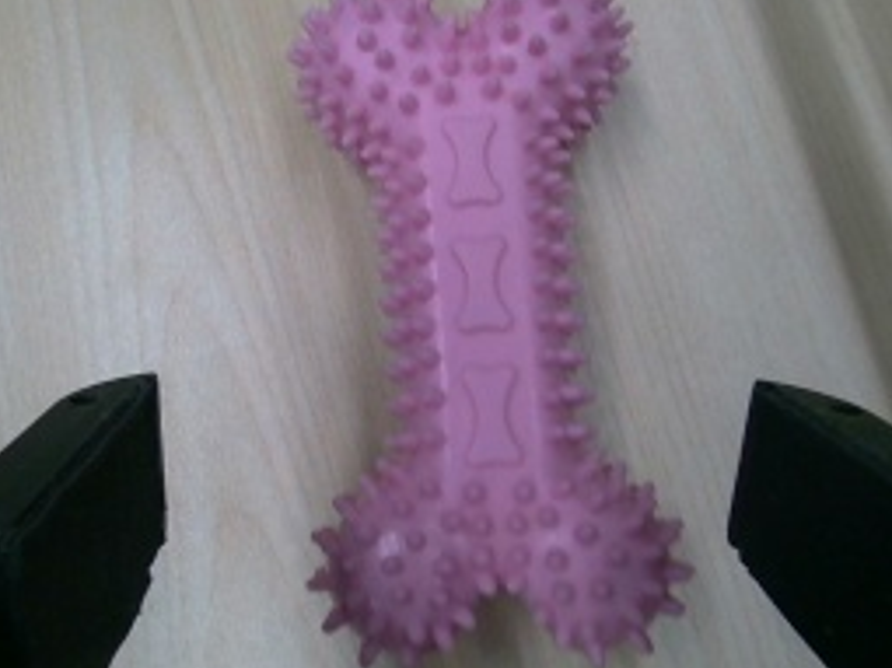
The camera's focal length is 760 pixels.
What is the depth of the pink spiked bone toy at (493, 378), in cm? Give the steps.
Physical size ≈ 9.5 cm
Edges: (481, 10), (500, 587)
Size in the image = √((500 − 481)² + (587 − 10)²) = 577 px
Distance from the camera = focal length × physical size ÷ size in the image = 760 × 9.5 ÷ 577 = 12.5 cm
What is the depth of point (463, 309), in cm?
12.0
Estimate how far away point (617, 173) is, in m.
0.149
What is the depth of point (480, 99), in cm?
12.6
